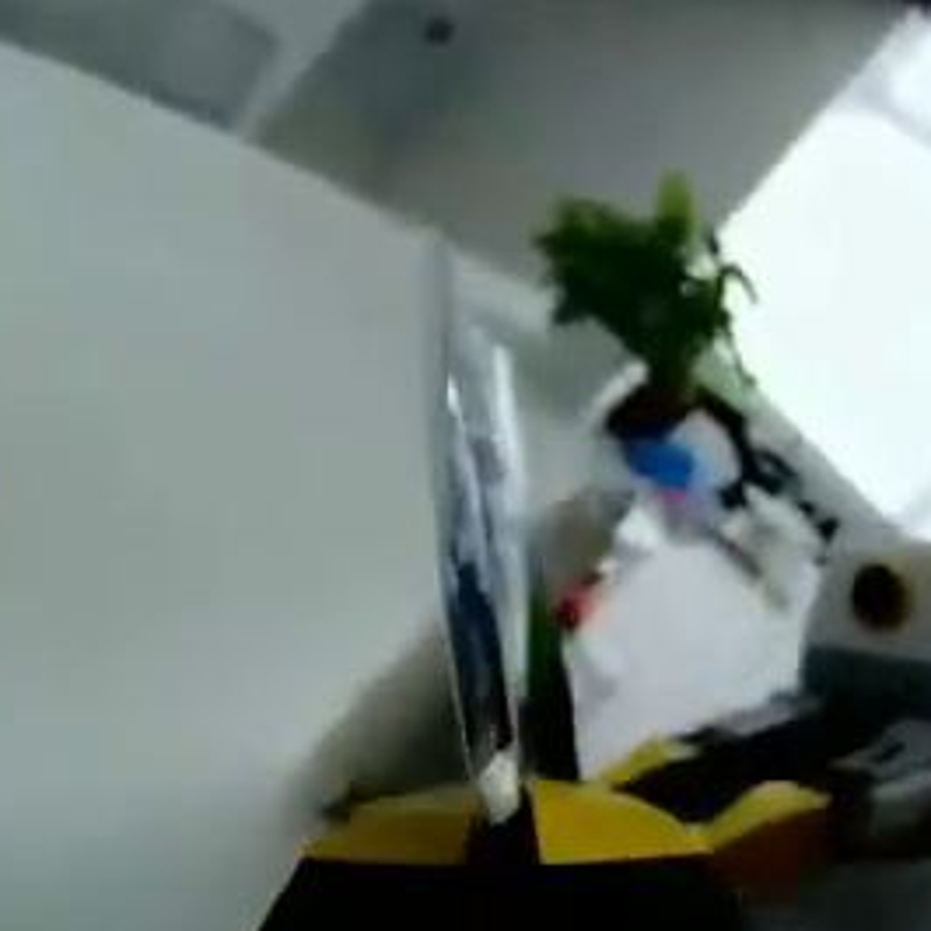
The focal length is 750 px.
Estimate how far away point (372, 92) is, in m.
3.002
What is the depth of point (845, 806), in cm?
18.5
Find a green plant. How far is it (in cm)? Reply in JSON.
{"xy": [652, 278], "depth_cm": 107.9}
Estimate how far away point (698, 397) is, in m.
1.138
